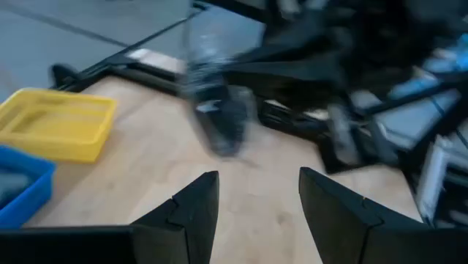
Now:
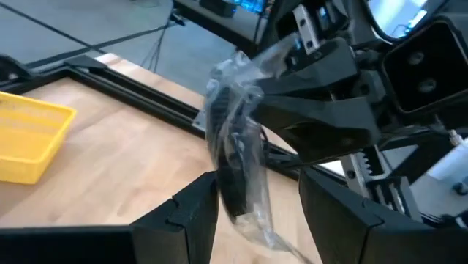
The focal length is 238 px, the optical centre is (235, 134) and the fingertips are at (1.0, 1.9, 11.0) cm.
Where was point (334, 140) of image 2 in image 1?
[310, 93]
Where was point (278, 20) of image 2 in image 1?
out of view
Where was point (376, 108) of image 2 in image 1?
[347, 59]
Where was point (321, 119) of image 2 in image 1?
[294, 76]
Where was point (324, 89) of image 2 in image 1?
[297, 50]
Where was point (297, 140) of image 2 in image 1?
[284, 98]
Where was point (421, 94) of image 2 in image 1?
[387, 40]
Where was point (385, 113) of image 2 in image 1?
[357, 62]
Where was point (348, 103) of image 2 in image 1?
[316, 59]
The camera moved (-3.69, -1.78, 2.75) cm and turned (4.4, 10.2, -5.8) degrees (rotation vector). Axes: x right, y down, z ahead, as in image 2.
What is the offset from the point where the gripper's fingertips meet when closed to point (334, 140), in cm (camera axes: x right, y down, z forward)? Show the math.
In image 1: (310, 93)
Lens distortion: small
Corrected for the turn = (310, 93) rotated by (-4.4, -10.2, 5.8) degrees = (268, 118)
Parallax in x = 268 - 334 = -66 px
Pixels from centre = 268 - 235 = 33 px
Depth = (focal length * move right - pixels from centre * move ahead) / parallax = (238 * (-3.69) - 33 * 2.75) / (-66) = (-878.22 - 90.75) / (-66) = -968.97 / (-66) = 14.7 cm
Right of the camera = (x - centre x) * depth / focal length = (334 - 235) * 14.7 / 238 = 6.1 cm
Down from the camera = (y - centre y) * depth / focal length = (140 - 134) * 14.7 / 238 = 0.4 cm
From the fingertips = (right, down, depth) - fingertips = (6.1, 0.4, 14.7) - (1.0, 1.9, 11.0) = (5.1, -1.5, 3.7) cm
If I closed now, would that point be between the fingertips? no
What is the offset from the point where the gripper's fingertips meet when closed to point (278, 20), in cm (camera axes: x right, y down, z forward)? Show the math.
In image 1: out of view, so can't triangulate
Depth ≈ 20.1 cm
Right of the camera = (x - centre x) * depth / focal length = (278 - 235) * 20.1 / 238 = 3.6 cm
Down from the camera = (y - centre y) * depth / focal length = (20 - 134) * 20.1 / 238 = -9.6 cm
From the fingertips = (right, down, depth) - fingertips = (3.6, -9.6, 20.1) - (1.0, 1.9, 11.0) = (2.6, -11.5, 9.1) cm
If I closed now, would that point be between the fingertips? no
